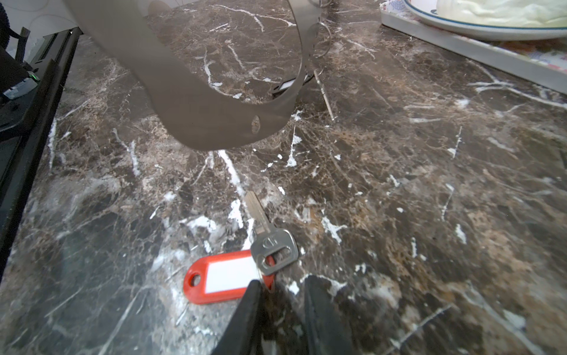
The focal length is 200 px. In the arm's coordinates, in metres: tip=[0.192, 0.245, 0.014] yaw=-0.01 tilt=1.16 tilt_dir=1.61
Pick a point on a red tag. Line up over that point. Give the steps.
Red tag: pixel (226, 275)
Where the gripper would land: (282, 292)
Error right in the image ≈ -0.029 m
Error up in the image ≈ 0.008 m
Image right, in the arm's axes = (cos(yaw), sin(yaw)) = (cos(-0.01), sin(-0.01)) = (1.000, -0.010)
Image up, in the arm's axes = (-sin(yaw), cos(yaw)) = (0.010, 1.000)
Move = error right * image right + error up * image up = -0.029 * (1.000, -0.010) + 0.008 * (0.010, 1.000) = (-0.029, 0.008) m
Goal = tip + move = (0.192, 0.245) + (-0.029, 0.008) = (0.163, 0.253) m
Distance to move = sqrt((-0.029)^2 + 0.008^2) = 0.030 m
Already lined up (within 0.02 m)? 0.030 >= 0.02, so no
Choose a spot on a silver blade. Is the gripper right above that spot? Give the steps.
Silver blade: pixel (259, 212)
Where the gripper would land: (282, 292)
Error right in the image ≈ -0.014 m
Error up in the image ≈ 0.043 m
Image right, in the arm's axes = (cos(yaw), sin(yaw)) = (cos(-0.01), sin(-0.01)) = (1.000, -0.010)
Image up, in the arm's axes = (-sin(yaw), cos(yaw)) = (0.010, 1.000)
Move = error right * image right + error up * image up = -0.014 * (1.000, -0.010) + 0.043 * (0.010, 1.000) = (-0.014, 0.043) m
Goal = tip + move = (0.192, 0.245) + (-0.014, 0.043) = (0.178, 0.288) m
Distance to move = sqrt((-0.014)^2 + 0.043^2) = 0.045 m
Lined up (within 0.02 m)? 0.045 >= 0.02, so no
